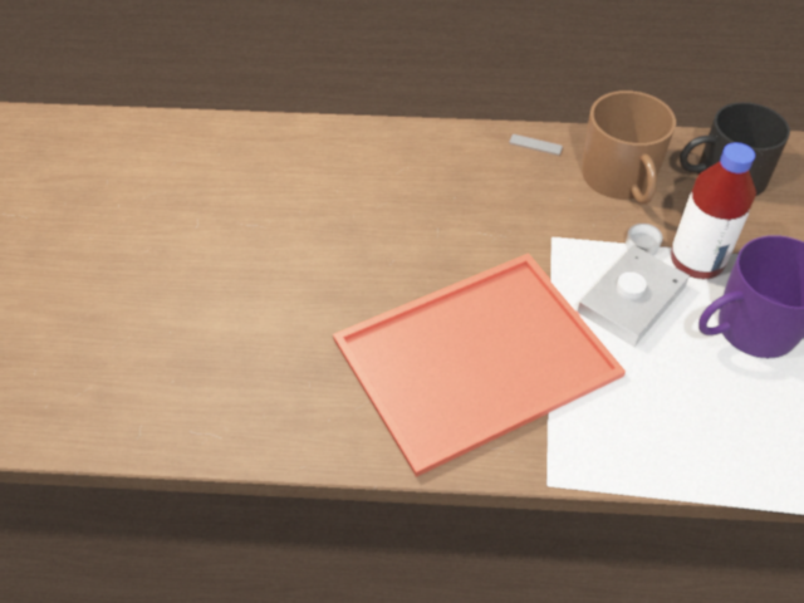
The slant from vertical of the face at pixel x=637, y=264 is 89°.
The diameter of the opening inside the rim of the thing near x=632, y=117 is 93 mm.
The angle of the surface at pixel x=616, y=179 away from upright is 4°.
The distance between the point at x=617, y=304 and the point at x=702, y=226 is 123 mm.
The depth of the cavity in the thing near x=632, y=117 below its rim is 84 mm.
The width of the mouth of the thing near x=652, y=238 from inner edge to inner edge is 34 mm.
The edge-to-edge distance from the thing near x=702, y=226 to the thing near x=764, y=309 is 28 mm.
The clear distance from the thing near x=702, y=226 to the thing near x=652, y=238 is 13 mm.
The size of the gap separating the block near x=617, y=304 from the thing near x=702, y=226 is 16 mm.
